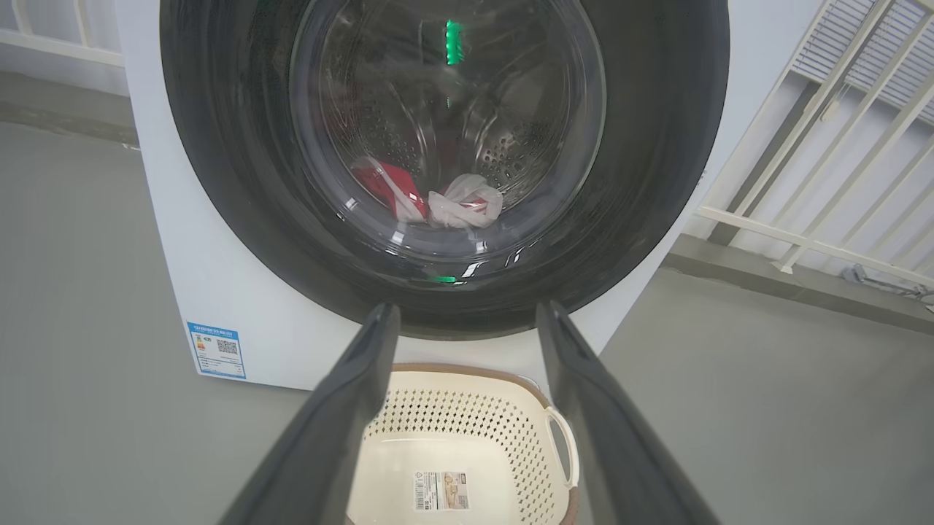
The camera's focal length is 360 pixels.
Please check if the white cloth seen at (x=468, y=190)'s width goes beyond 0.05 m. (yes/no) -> Yes.
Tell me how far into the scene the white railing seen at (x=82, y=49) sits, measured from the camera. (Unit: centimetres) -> I'd say 86.8 cm.
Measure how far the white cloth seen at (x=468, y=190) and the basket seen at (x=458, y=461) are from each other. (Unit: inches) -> Estimated: 15.9 in.
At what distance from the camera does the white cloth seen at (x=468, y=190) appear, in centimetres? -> Somewhere near 48.4 cm.
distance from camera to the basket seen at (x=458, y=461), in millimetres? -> Maybe 538 mm.
